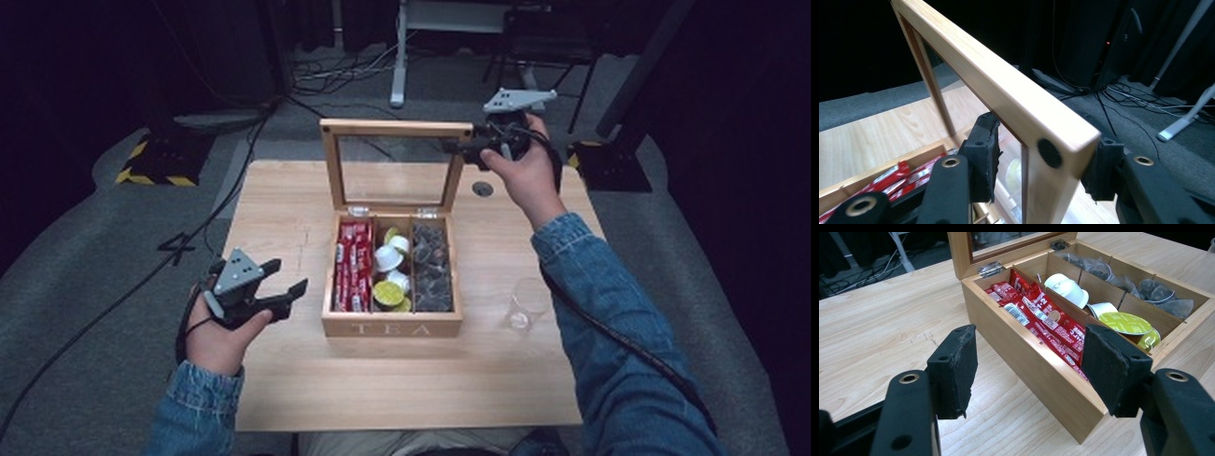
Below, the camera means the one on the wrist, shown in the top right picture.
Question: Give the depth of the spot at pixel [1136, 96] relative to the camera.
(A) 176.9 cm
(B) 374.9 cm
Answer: A

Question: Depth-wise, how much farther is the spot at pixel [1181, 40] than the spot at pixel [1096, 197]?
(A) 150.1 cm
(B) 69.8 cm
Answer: A

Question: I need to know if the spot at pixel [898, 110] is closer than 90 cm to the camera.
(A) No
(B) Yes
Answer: B

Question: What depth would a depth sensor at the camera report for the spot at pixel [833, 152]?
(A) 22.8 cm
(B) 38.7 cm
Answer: B

